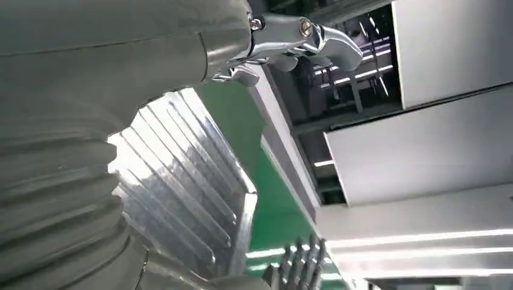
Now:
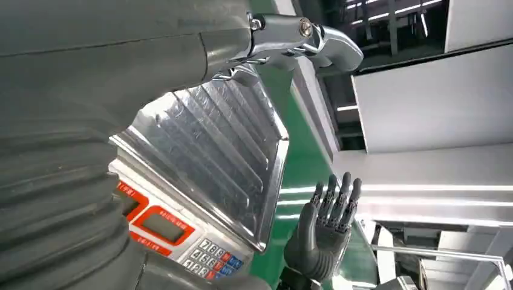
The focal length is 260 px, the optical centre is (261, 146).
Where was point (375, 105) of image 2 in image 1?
[350, 159]
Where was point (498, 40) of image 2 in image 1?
[446, 97]
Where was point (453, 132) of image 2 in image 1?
[426, 180]
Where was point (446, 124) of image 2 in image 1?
[418, 173]
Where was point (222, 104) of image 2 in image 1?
[186, 161]
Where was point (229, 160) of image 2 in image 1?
[192, 214]
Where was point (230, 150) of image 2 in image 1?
[193, 205]
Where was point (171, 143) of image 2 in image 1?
[130, 197]
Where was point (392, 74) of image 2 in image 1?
[361, 129]
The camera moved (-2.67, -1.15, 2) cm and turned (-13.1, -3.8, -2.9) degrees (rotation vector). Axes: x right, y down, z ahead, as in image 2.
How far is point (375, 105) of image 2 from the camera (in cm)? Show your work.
Match in image 1: (350, 159)
Lens distortion: small
Without the rotation = (350, 159) rotated by (13.1, 3.8, 2.9) degrees = (372, 104)
Parallax in x = 372 - 375 = -3 px, too small to triangulate
Depth ~ 243.4 cm
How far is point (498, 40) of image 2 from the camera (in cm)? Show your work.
Match in image 1: (446, 97)
Lens distortion: small
Without the rotation = (446, 97) rotated by (13.1, 3.8, 2.9) degrees = (492, 38)
Parallax in x = 492 - 498 = -6 px, too small to triangulate
Depth ~ 183.8 cm
